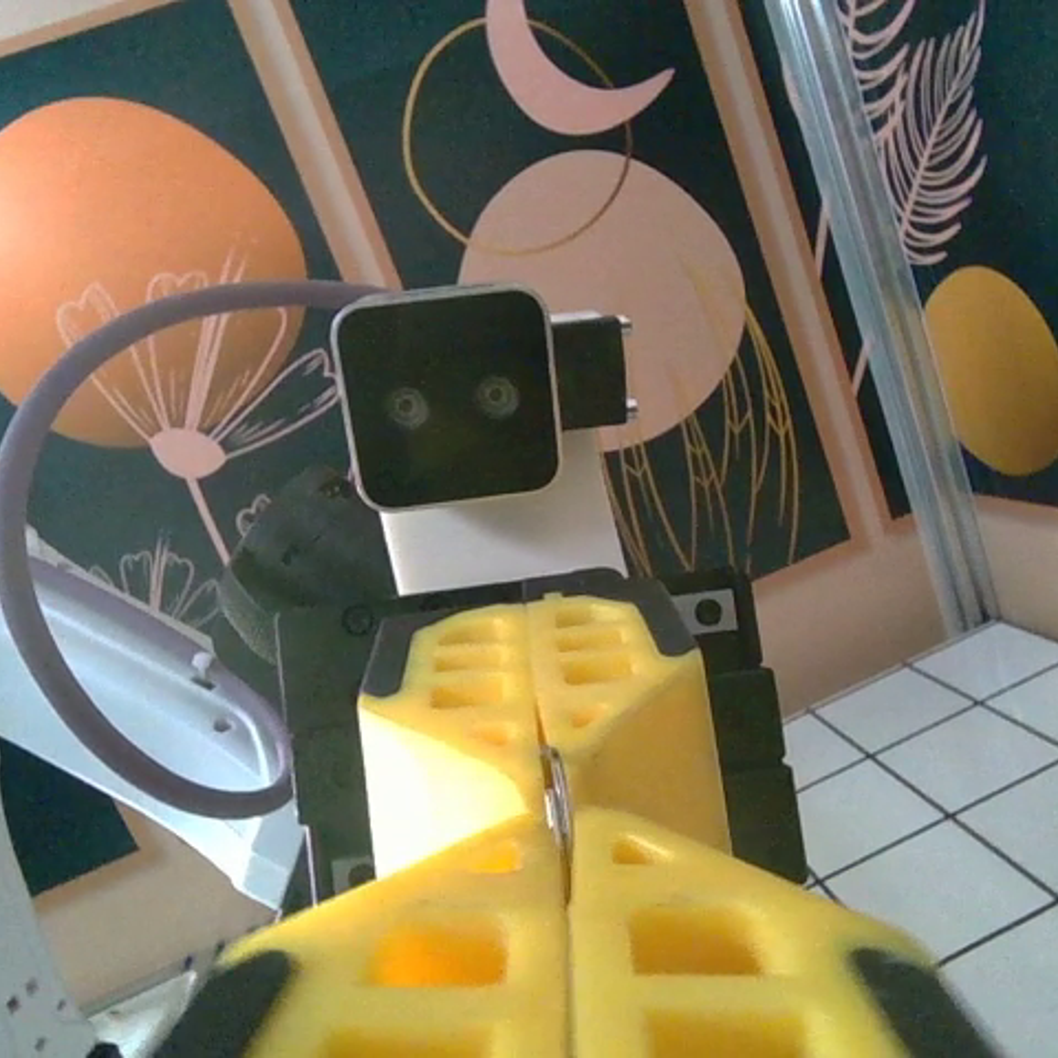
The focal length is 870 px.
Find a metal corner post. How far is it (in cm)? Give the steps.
Pixel: (832, 120)
Endpoints: (858, 317), (917, 300)
Size in pixels = sqrt((917 - 858)^2 + (317 - 300)^2) = 61 px
Physical size ≈ 5.1 cm
Distance from the camera = focal length * physical size / size in pixels = 870 * 5.1 / 61 = 72.7 cm
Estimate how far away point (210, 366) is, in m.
0.696
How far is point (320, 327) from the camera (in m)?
0.709
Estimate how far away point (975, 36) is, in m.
0.592
